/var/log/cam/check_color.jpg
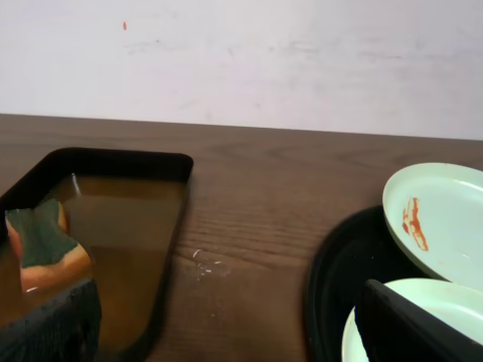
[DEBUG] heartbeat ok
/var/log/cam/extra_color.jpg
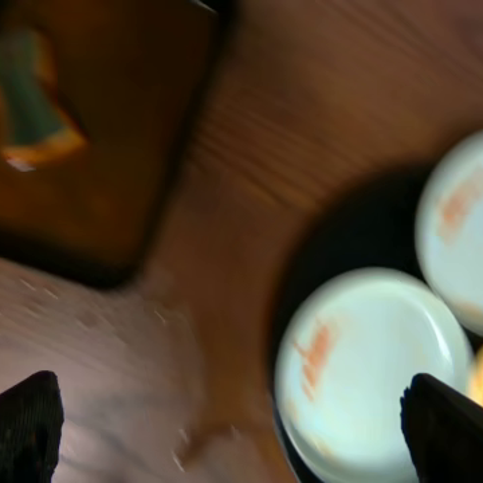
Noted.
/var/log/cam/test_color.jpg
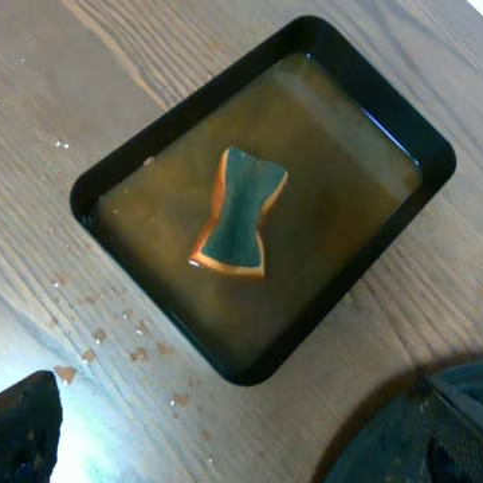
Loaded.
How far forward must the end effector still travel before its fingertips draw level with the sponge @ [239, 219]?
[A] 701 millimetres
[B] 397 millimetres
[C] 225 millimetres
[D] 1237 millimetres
C
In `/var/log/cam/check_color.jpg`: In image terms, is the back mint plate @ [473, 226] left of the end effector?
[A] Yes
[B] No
B
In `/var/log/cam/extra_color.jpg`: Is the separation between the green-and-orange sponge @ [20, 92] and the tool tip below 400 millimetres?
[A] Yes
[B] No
A
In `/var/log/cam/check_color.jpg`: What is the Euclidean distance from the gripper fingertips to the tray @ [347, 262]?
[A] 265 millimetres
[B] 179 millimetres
A
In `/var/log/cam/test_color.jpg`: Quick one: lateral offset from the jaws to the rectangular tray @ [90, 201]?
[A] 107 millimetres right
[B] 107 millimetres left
B
